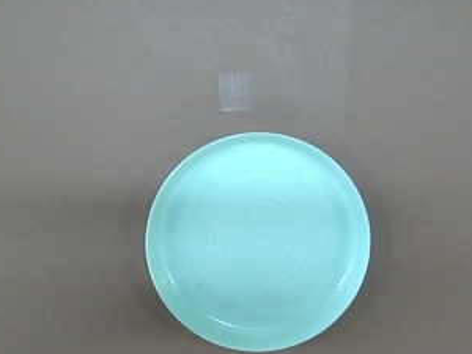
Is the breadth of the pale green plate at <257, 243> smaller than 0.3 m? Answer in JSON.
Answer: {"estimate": true}
